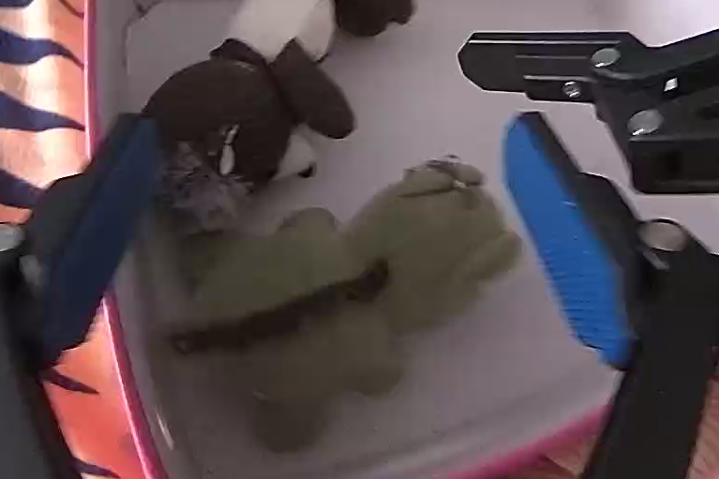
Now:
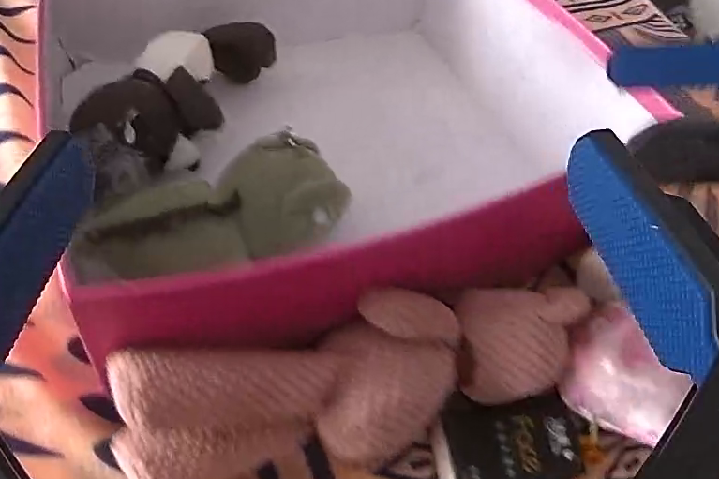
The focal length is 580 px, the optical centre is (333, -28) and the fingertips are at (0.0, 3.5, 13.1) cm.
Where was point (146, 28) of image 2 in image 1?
out of view
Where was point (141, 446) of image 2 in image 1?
out of view
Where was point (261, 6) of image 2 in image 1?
out of view
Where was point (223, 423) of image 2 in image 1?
out of view
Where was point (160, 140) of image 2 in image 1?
[268, 155]
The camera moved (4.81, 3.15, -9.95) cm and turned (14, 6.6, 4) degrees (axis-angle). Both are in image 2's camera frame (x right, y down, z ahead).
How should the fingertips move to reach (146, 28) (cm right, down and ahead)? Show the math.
Match in image 1: out of view, so can't triangulate
Estimated depth ≈ 36.9 cm
Right of the camera ≈ -12.4 cm
Down from the camera ≈ 3.7 cm
Offset = (right, down, depth) - fingertips = (-12.4, 3.7, 36.9) - (0.0, 3.5, 13.1) = (-12.4, 0.2, 23.8) cm
If I closed now, would that point be between the fingertips? no
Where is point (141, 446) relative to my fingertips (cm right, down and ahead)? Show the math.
Match in image 1: out of view, so can't triangulate
Estimated depth ≈ 14.3 cm
Right of the camera ≈ -6.7 cm
Down from the camera ≈ 16.5 cm
Offset = (right, down, depth) - fingertips = (-6.7, 16.5, 14.3) - (0.0, 3.5, 13.1) = (-6.7, 13.0, 1.2) cm
If I closed now, would that point be between the fingertips? no
